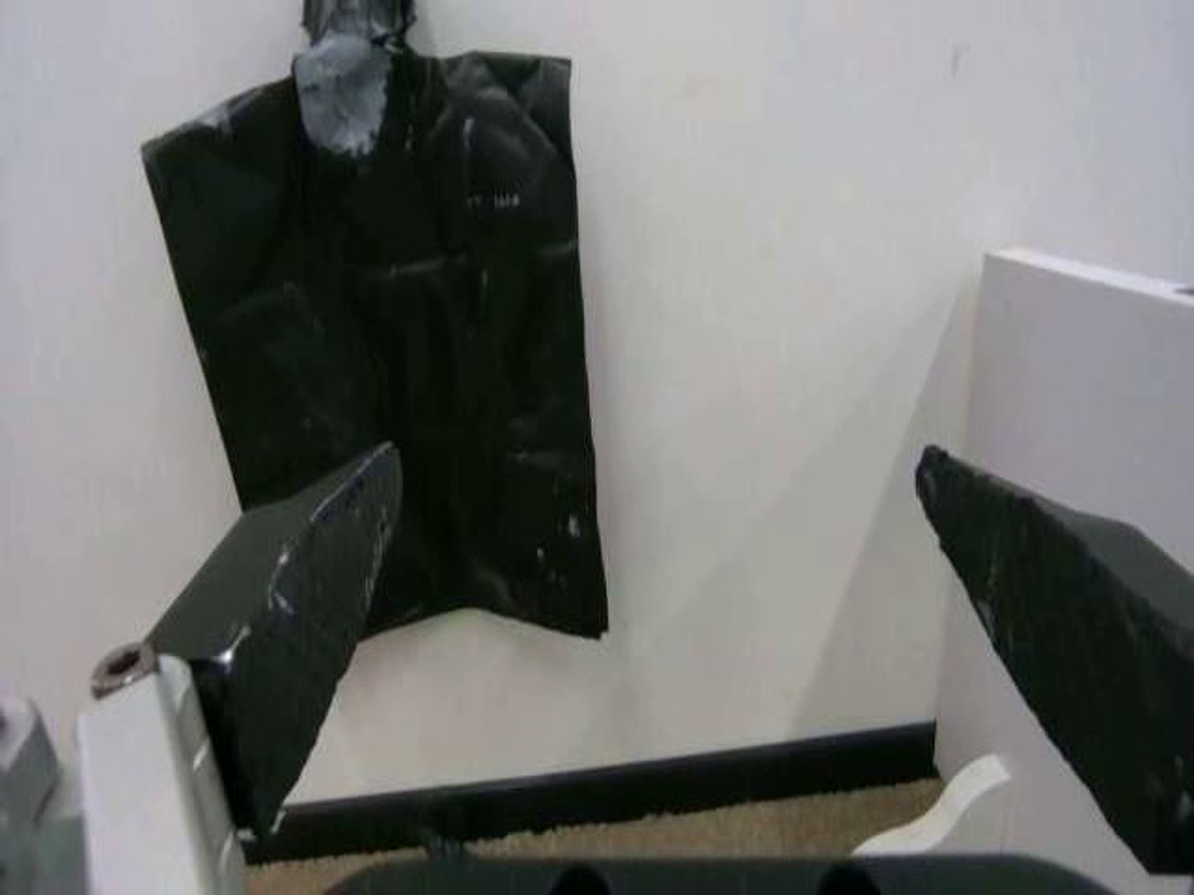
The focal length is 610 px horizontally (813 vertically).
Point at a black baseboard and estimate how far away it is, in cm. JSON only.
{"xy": [616, 793], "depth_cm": 64.2}
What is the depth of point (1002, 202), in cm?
50.4
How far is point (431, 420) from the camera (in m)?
0.49
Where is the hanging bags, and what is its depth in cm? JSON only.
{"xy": [402, 316], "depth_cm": 46.9}
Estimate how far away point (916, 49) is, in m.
0.47
